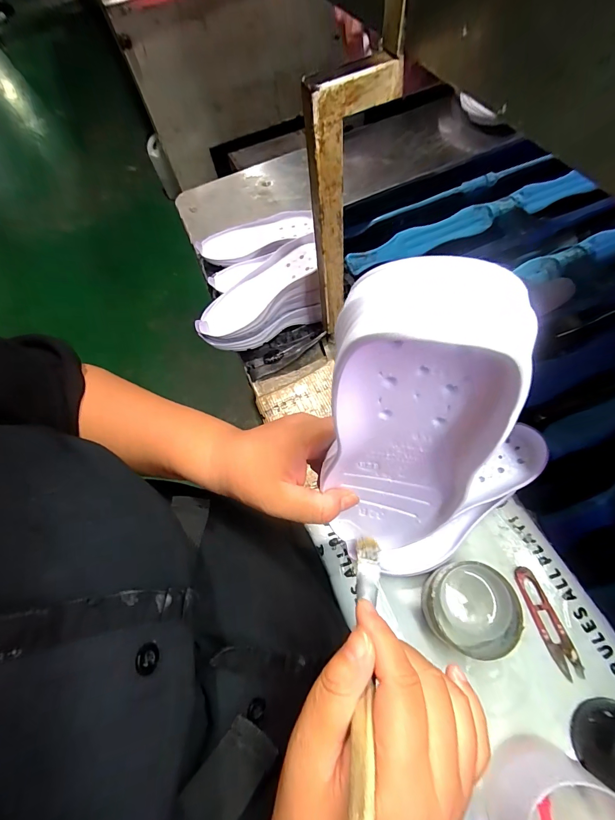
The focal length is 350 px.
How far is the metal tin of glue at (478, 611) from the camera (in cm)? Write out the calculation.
Edge pixels: (421, 609), (522, 609)
Physical size ≈ 10.3 cm
Apparent size = 522 − 421 = 101 px
Depth = focal length × physical size / apparent size = 350 × 10.3 / 101 = 35.7 cm
